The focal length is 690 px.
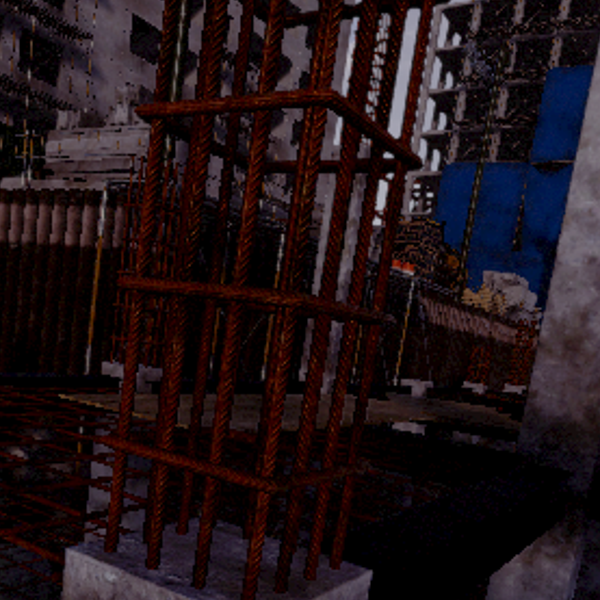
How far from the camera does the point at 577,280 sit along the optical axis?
235 inches

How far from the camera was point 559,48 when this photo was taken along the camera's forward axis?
71931 millimetres

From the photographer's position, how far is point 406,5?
5.92 ft

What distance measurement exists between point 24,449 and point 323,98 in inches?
582

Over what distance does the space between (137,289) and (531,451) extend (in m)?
5.01

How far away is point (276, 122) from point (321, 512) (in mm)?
64051

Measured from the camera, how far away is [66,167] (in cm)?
2068

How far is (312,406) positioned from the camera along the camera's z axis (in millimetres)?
1617

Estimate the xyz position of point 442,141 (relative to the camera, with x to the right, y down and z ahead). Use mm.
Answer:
(14441, -15394, 79404)

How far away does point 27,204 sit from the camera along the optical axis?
16.5 m

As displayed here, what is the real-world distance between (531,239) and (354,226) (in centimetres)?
5921

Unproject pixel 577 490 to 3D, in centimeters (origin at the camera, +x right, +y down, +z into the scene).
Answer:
(224, 159, 571)

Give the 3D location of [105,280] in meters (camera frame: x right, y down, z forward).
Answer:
(-4.30, -0.33, 15.21)

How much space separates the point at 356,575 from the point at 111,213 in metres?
14.4

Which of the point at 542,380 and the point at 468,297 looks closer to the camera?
the point at 542,380

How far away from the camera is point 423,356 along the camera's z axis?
96.6 feet

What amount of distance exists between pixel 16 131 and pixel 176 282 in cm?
3509

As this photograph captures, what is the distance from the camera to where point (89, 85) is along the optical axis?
43.8m

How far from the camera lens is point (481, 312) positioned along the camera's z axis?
35624mm
